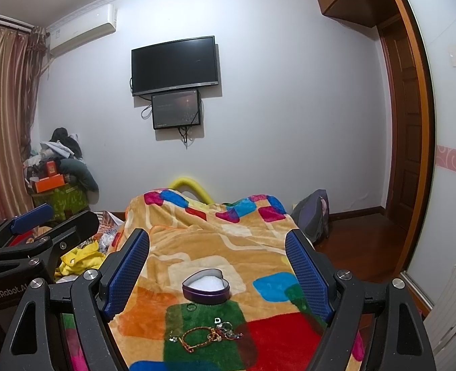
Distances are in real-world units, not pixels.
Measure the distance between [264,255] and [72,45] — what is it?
2.510 meters

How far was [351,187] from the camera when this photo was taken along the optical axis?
1.796 metres

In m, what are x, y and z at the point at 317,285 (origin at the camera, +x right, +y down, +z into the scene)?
(0.042, 0.046, 0.082)

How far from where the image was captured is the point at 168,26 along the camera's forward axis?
4.529 ft

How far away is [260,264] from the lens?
0.504 metres

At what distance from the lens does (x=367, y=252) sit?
51.70 inches

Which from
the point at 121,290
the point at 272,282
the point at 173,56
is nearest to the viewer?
the point at 121,290

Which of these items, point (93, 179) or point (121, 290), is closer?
point (121, 290)

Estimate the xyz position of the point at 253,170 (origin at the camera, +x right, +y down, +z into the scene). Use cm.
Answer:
(21.2, -12.5, 173.6)

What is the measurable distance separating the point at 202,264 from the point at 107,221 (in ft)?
2.956

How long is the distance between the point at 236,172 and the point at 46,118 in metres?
2.156

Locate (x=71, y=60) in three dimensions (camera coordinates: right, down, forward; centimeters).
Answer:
(-161.3, -130.4, 139.3)

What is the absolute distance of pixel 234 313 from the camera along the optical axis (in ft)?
1.139

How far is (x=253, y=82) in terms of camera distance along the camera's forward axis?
1537 mm

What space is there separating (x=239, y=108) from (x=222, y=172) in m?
0.555

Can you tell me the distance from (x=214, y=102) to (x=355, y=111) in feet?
4.310

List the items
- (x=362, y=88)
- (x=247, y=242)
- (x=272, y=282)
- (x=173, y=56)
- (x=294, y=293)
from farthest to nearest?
(x=362, y=88) > (x=173, y=56) > (x=247, y=242) > (x=272, y=282) > (x=294, y=293)

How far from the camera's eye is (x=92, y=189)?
67.36 inches

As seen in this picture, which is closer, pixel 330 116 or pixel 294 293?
pixel 294 293

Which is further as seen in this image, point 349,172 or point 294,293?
point 349,172

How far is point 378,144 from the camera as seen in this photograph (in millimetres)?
1678

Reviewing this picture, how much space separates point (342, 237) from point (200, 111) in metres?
1.603

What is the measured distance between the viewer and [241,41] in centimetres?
143.8
